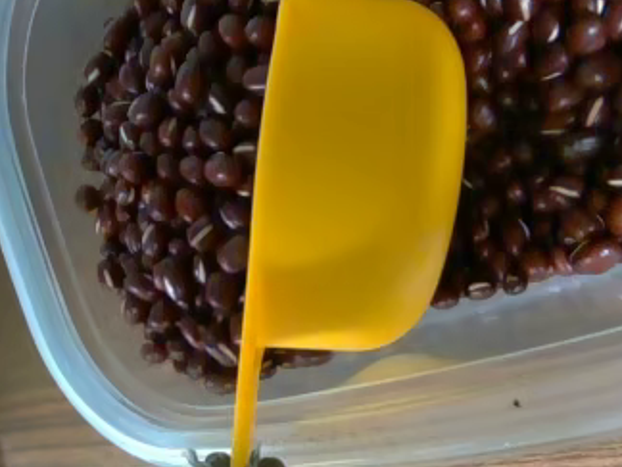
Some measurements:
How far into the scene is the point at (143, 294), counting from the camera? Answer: Its depth is about 13.3cm.
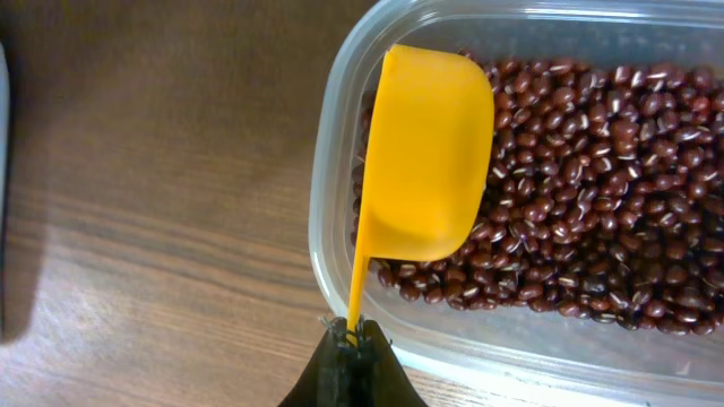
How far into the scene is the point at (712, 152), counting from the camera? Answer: Its depth is about 12.2cm.
